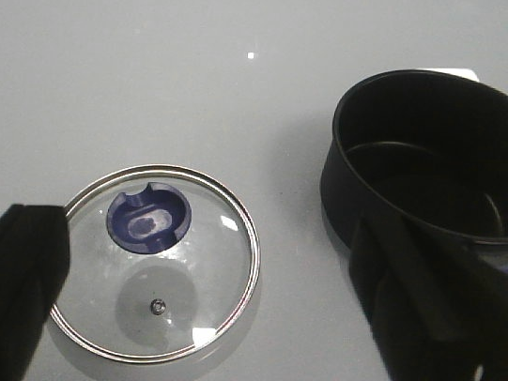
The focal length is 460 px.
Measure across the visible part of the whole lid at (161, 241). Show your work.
Actual span: about 16.9 cm
Opposite edges: (145, 362), (172, 166)
Span in the image = sqrt((172 - 145)^2 + (362 - 166)^2) = 198 px
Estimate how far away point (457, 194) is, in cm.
41.4
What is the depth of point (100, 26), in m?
0.597
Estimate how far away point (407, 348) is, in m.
0.080
